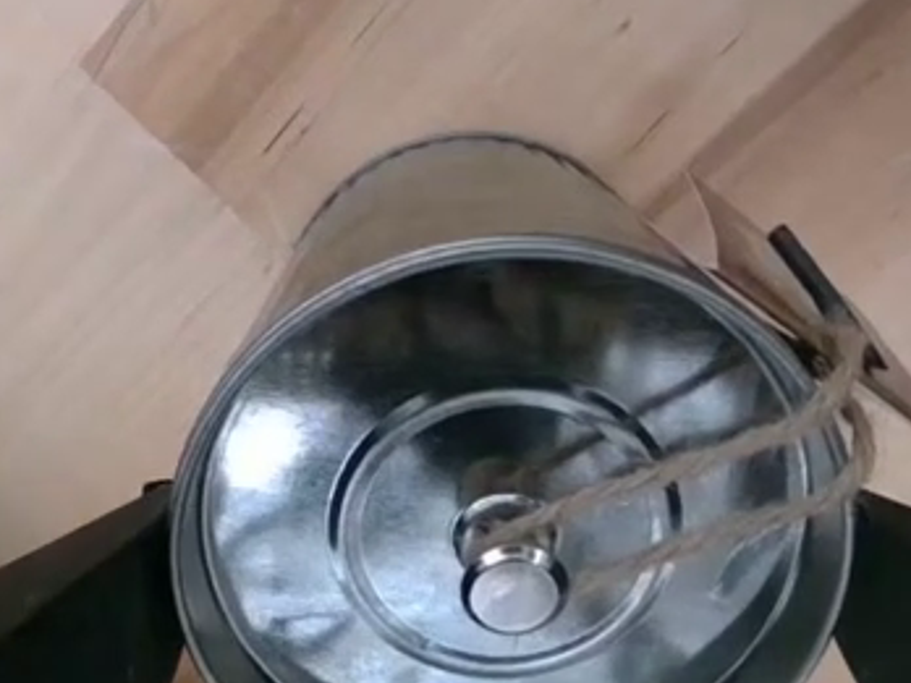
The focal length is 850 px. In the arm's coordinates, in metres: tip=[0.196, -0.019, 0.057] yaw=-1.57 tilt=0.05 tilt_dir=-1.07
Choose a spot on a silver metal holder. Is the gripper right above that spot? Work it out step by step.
Silver metal holder: pixel (496, 558)
Going straight down, the gripper lands at: (514, 527)
Error right in the image ≈ -0.004 m
Error up in the image ≈ 0.003 m
Image right, in the arm's axes = (cos(yaw), sin(yaw)) = (cos(-1.57), sin(-1.57)) = (0.001, -1.000)
Image up, in the arm's axes = (-sin(yaw), cos(yaw)) = (1.000, 0.001)
Move = error right × image right + error up × image up = -0.004 × (0.001, -1.000) + 0.003 × (1.000, 0.001) = (0.003, 0.004) m
New position = tip + move = (0.196, -0.019) + (0.003, 0.004) = (0.199, -0.015) m
Length of the move = √(0.003² + 0.004²) = 0.005 m
Lined up (within 0.02 m)? 0.005 < 0.02, so yes
